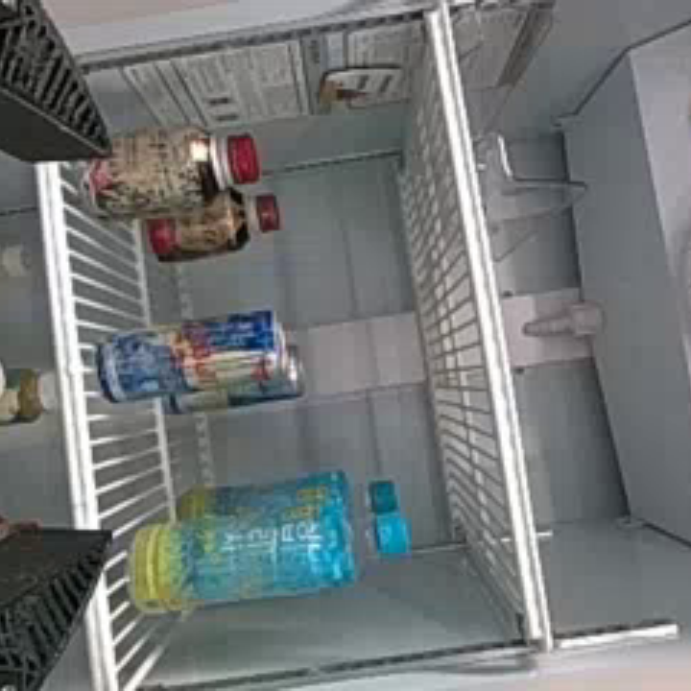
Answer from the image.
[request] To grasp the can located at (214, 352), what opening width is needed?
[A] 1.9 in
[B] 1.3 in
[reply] [A]
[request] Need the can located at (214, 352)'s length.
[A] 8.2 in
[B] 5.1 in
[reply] [B]
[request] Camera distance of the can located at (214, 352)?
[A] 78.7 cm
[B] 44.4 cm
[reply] [B]
